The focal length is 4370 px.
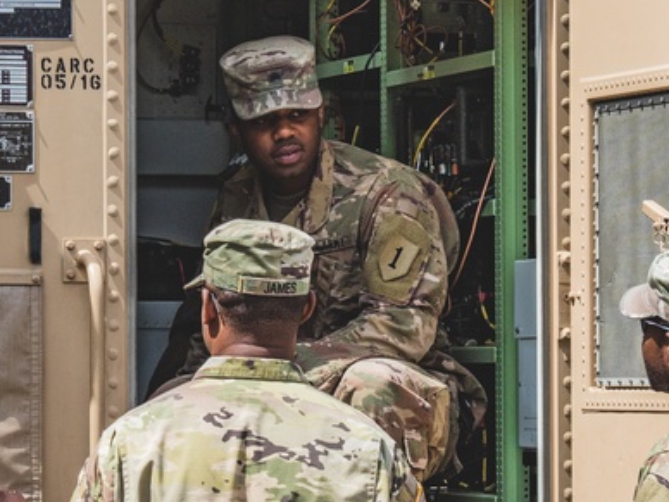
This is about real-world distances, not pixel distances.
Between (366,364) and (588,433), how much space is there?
2.81 feet

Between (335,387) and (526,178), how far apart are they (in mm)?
1015

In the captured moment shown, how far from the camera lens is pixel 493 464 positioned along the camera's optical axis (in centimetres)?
1233

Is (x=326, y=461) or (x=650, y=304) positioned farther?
(x=650, y=304)

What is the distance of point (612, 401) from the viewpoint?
10.4m

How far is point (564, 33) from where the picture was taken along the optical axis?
10832 millimetres

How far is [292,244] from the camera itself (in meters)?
7.70

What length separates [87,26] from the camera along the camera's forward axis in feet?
34.5

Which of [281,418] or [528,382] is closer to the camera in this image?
[281,418]

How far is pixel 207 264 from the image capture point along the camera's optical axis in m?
7.79

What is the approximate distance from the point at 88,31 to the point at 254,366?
293 cm

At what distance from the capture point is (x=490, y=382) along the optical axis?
12515 millimetres

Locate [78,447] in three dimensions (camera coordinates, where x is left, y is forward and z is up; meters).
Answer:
(0.61, 10.34, -0.47)

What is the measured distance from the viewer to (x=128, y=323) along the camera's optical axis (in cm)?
1041

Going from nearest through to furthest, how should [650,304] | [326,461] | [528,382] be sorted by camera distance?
[326,461] → [650,304] → [528,382]

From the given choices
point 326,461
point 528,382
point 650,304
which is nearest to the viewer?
point 326,461

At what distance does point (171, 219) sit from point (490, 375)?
144 centimetres

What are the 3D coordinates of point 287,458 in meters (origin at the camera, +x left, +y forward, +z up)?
(0.08, 7.53, -0.36)

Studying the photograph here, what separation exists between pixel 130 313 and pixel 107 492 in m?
2.84

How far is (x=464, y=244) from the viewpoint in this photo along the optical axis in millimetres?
12603

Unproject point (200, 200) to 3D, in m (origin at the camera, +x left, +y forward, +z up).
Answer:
(0.41, 13.55, 0.16)

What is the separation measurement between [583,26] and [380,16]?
234cm

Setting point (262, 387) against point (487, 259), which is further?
point (487, 259)
